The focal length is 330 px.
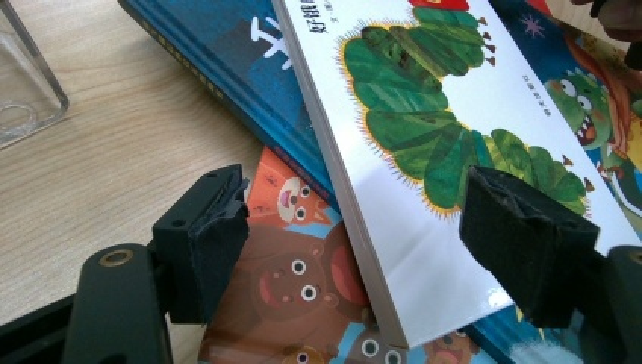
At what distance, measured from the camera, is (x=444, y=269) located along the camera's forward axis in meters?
0.104

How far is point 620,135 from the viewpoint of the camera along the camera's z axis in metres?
0.199

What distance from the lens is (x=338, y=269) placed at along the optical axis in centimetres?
12.6

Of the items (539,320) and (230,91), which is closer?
(539,320)

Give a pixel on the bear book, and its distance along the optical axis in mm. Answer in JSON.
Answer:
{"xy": [303, 296], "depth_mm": 118}

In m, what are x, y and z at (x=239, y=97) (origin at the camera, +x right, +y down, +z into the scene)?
(-0.033, -0.034, 0.133)

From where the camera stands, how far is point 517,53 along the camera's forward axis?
0.178m

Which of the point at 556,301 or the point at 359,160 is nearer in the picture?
the point at 556,301

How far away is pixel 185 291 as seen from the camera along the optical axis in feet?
0.226

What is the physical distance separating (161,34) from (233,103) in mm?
43

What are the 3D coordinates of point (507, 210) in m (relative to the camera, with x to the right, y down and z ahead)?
(0.039, 0.006, 0.069)

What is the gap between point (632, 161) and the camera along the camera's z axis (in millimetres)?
192

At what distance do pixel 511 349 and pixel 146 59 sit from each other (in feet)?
0.668

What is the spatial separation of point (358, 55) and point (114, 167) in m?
0.113

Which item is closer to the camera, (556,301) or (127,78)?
(556,301)

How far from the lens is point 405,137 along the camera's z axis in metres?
0.131

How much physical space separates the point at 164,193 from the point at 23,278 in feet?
0.174

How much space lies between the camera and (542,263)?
0.203ft
